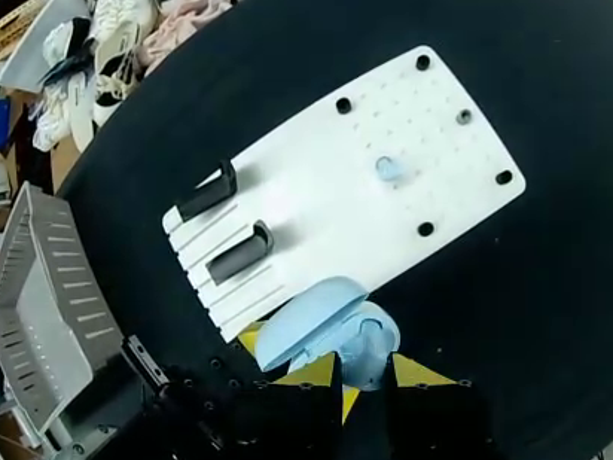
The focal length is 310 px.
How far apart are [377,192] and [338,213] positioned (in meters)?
0.035

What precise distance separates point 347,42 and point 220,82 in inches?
5.10

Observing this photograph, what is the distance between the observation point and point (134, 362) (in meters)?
0.138

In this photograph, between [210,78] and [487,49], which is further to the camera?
[210,78]

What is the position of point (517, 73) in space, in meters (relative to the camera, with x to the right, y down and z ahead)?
(0.190, -0.152, 0.220)

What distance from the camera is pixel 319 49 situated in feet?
0.862

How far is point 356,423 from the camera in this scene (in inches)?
9.92

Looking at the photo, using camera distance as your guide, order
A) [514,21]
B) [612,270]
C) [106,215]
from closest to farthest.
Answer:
[612,270] → [514,21] → [106,215]

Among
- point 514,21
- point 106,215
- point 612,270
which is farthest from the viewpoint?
point 106,215

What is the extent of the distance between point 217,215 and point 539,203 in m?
0.284

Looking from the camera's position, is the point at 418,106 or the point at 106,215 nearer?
the point at 418,106

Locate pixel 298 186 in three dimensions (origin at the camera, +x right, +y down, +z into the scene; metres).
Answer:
(-0.007, -0.035, 0.256)

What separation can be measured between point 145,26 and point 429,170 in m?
0.750

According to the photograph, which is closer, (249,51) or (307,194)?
(307,194)

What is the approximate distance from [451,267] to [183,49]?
362mm

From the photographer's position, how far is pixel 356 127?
0.808 ft

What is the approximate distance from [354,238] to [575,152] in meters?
0.226

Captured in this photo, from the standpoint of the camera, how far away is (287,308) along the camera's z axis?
0.105 meters

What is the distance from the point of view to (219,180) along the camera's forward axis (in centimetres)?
24.8

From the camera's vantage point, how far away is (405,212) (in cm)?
23.7

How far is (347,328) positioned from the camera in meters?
0.103

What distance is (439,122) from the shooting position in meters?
0.231

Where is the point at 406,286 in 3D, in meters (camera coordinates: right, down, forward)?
(0.081, 0.046, 0.243)
